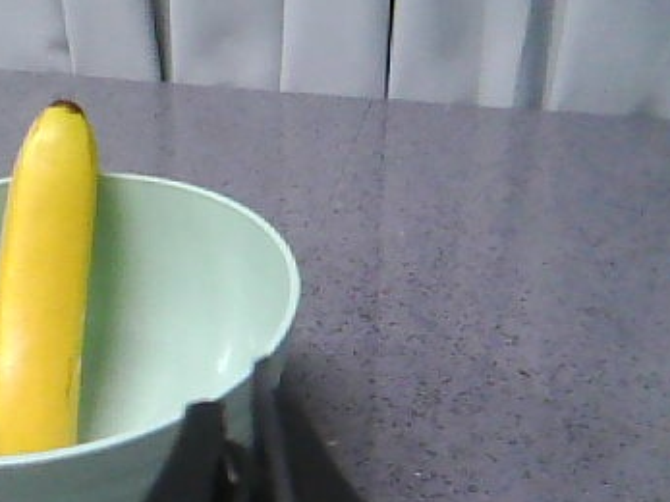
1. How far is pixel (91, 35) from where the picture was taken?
approximately 81.5 cm
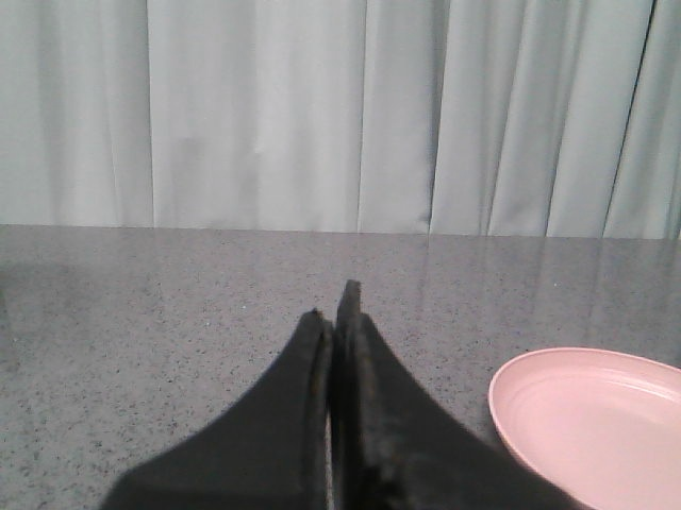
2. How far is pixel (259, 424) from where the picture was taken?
approximately 6.7 cm
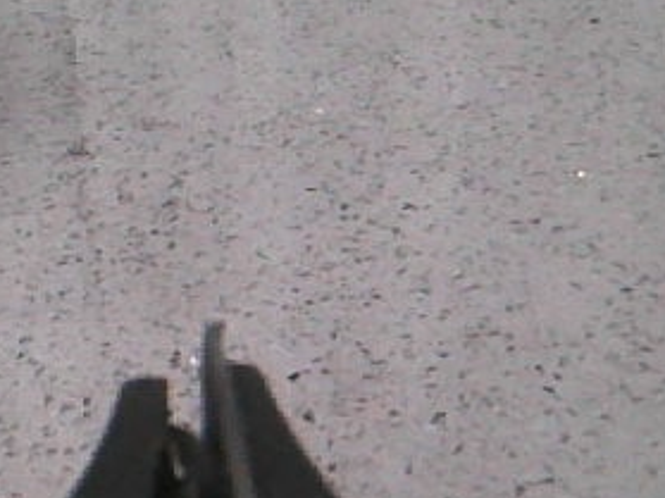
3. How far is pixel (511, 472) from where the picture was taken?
approximately 21.3 cm
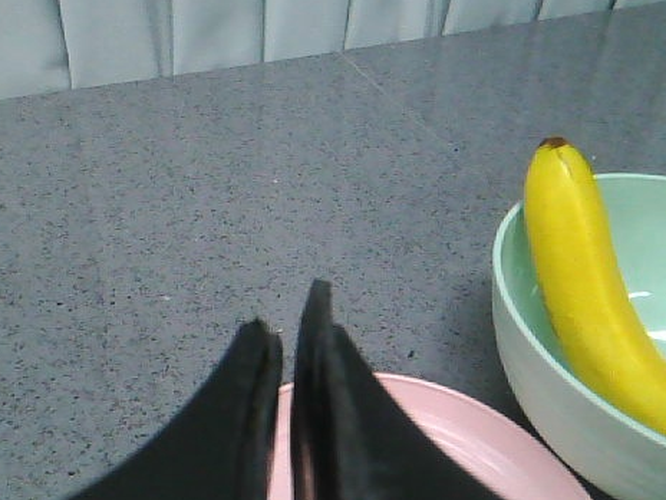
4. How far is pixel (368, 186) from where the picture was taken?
approximately 54.9 cm
